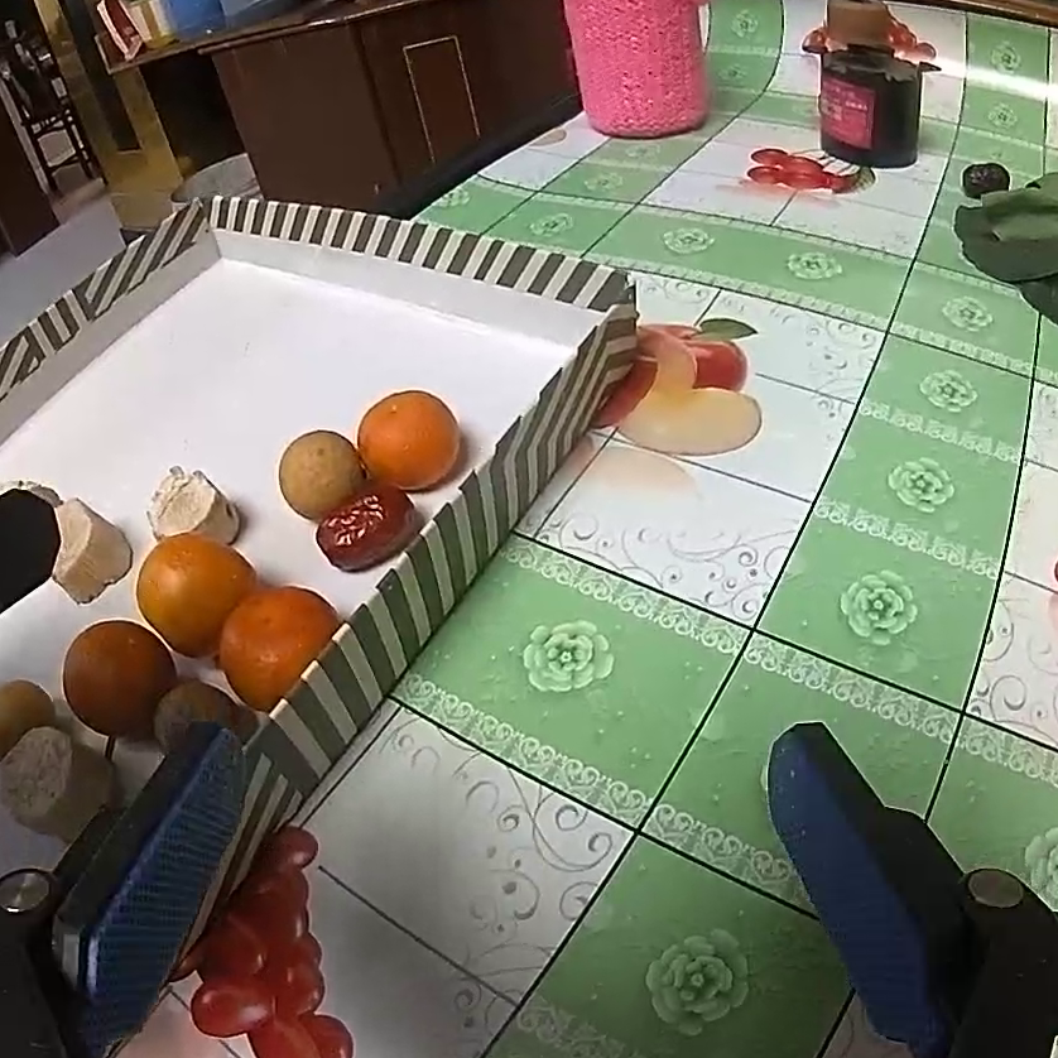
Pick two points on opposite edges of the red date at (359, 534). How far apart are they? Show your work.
True size ≈ 2.9 cm
Edge pixels: (327, 557), (410, 500)
Size in the image = √((410 − 327)² + (557 − 500)²) = 101 px
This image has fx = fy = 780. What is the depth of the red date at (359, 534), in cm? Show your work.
Distance from the camera = focal length × true size / size in the image = 780 × 2.9 / 101 = 22.4 cm
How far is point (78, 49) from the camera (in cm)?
161.5
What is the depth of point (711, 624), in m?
0.192
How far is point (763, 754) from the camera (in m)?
0.166
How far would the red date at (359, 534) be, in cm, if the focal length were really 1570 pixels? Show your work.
Distance from the camera = focal length × true size / size in the image = 1570 × 2.9 / 101 = 45.1 cm
